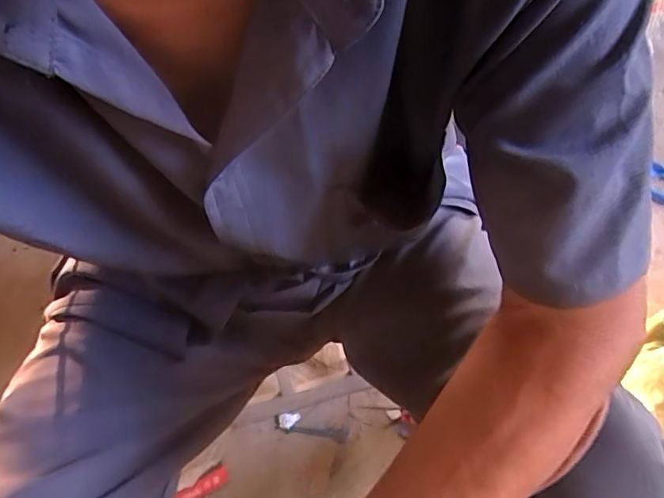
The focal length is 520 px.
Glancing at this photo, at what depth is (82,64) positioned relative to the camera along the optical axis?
0.652 feet

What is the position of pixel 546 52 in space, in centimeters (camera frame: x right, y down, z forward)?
(9.1, -8.3, 21.9)

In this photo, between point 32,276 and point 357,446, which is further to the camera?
point 32,276

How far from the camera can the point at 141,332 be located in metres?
0.429

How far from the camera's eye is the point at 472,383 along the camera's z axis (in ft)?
0.906

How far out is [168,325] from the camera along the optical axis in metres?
0.435

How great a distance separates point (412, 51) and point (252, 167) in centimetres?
9.9

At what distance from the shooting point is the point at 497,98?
0.236m

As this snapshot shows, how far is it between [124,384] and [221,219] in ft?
0.630

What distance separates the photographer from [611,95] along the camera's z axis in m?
0.222

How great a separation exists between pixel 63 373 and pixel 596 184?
14.78 inches

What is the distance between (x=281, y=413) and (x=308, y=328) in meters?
0.309

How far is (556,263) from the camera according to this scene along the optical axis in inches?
10.04

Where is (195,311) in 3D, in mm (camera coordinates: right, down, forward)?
(-113, 52, 430)

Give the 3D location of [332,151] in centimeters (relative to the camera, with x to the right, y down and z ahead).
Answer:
(0.0, -5.2, 27.8)

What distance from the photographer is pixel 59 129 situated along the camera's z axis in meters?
0.231

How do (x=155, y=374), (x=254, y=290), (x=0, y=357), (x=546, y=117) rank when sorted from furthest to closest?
1. (x=0, y=357)
2. (x=254, y=290)
3. (x=155, y=374)
4. (x=546, y=117)

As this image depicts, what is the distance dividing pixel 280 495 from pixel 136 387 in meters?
0.402

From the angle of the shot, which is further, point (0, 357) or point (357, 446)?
point (0, 357)

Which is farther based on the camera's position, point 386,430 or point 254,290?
point 386,430

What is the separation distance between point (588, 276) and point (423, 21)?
0.145m

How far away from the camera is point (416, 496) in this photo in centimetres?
26.2

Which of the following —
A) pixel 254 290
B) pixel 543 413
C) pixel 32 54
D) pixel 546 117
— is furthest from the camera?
pixel 254 290
